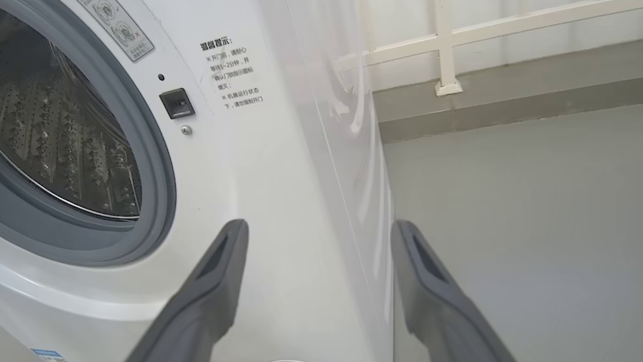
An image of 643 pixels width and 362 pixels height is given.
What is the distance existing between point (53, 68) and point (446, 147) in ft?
2.746

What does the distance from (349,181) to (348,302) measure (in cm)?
11.4

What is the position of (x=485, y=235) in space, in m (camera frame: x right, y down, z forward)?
(0.292, 0.097, 0.656)

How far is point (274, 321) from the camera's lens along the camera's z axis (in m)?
0.378

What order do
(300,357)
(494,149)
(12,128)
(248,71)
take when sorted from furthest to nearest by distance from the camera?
(494,149), (12,128), (300,357), (248,71)

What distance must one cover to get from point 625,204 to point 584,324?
0.264 metres

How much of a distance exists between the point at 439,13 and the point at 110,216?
81.7 cm

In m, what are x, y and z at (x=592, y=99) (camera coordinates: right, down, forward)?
(0.628, -0.189, 0.842)

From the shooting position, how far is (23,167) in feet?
1.512

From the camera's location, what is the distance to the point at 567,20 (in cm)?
84.2

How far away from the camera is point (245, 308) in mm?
372

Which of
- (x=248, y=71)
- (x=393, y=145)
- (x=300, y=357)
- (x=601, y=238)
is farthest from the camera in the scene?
(x=393, y=145)

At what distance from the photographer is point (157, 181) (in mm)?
316

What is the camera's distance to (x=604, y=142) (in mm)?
759

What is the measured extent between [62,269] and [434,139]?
2.760ft

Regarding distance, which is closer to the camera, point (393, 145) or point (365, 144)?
point (365, 144)

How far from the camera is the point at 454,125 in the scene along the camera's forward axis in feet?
3.055

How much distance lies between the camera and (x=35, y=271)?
0.446 m

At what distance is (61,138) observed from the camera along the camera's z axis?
54.8cm

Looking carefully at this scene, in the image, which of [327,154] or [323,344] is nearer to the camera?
[327,154]

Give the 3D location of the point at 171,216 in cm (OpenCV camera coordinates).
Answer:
(-14.5, 3.4, 34.4)

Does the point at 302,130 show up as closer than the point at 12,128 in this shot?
Yes

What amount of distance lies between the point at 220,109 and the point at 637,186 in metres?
0.750
